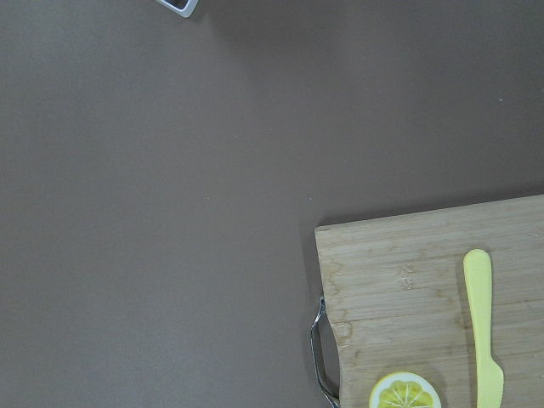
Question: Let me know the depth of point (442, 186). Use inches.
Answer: 13.5 inches

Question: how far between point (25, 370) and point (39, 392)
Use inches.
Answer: 1.0 inches

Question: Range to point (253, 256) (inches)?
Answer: 14.3 inches

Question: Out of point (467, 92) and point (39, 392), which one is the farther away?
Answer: point (39, 392)

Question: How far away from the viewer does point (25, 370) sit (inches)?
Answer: 15.4 inches

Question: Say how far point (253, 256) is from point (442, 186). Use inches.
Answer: 7.0 inches

